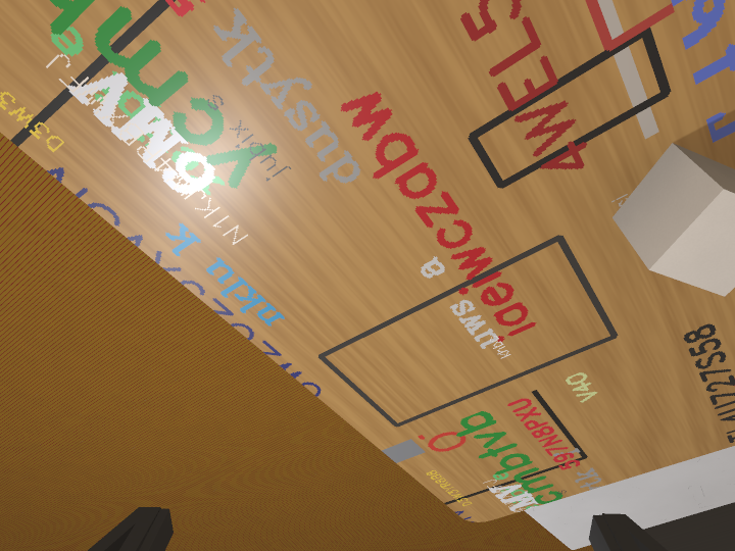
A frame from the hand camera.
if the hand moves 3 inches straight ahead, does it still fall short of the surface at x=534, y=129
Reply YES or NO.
YES
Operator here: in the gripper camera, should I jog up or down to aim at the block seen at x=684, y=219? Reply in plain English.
It has to go up to point at the block seen at x=684, y=219.
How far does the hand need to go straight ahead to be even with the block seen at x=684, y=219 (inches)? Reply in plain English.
4.6 inches in the pointing direction.
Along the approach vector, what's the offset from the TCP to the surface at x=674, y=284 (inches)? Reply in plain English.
6.7 inches forward.
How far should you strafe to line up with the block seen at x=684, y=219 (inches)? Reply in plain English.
Around 4.5 inches to the right.
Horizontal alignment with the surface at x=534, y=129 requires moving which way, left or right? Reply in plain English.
Right.
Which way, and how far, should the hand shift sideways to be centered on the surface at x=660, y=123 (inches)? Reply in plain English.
4.4 inches to the right.
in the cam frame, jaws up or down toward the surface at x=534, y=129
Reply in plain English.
Should be up.
